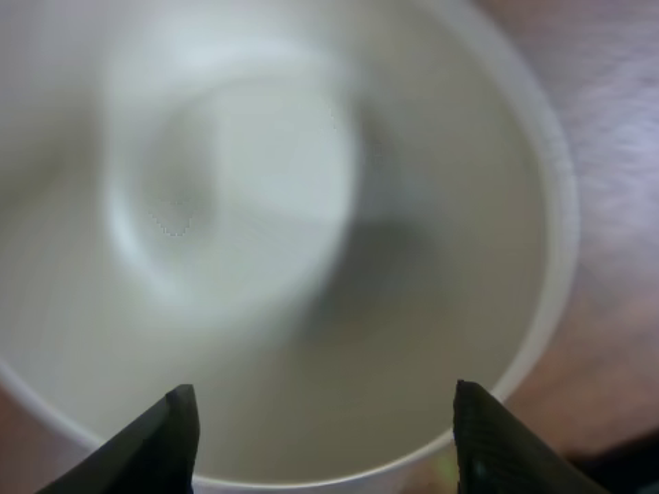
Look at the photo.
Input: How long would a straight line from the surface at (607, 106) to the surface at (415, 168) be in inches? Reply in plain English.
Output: It's about 2.8 in.
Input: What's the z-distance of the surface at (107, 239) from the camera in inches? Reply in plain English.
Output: It's 6.9 in away.
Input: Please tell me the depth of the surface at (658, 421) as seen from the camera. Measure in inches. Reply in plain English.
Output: I'd estimate 9.3 in.
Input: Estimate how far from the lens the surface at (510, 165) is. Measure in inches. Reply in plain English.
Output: I'd say 6.8 in.
